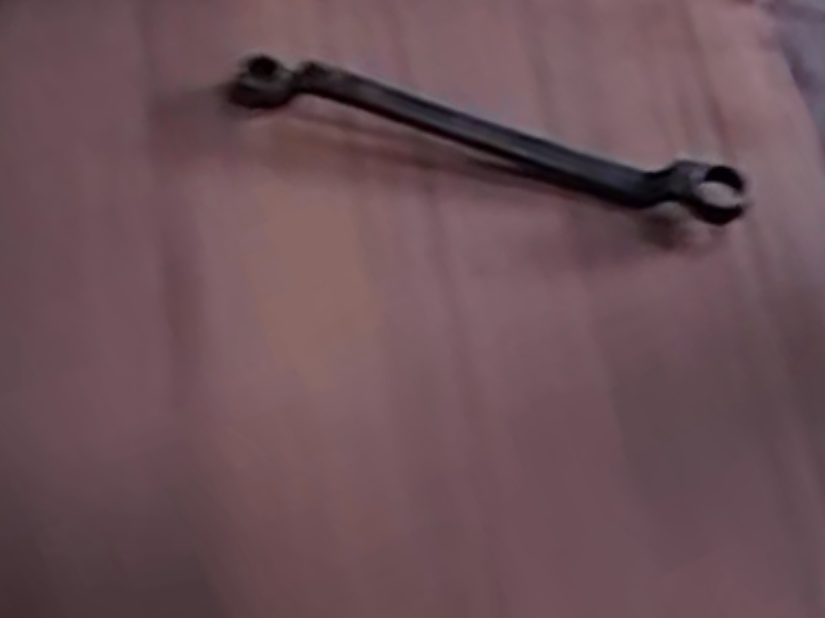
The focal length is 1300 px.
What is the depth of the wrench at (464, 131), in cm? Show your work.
Edge pixels: (234, 75), (748, 206)
Actual span across the line of sight ≈ 19.4 cm
Span in pixels = sqrt((748 - 234)^2 + (206 - 75)^2) = 530 px
Depth = focal length * actual span / span in pixels = 1300 * 19.4 / 530 = 47.6 cm
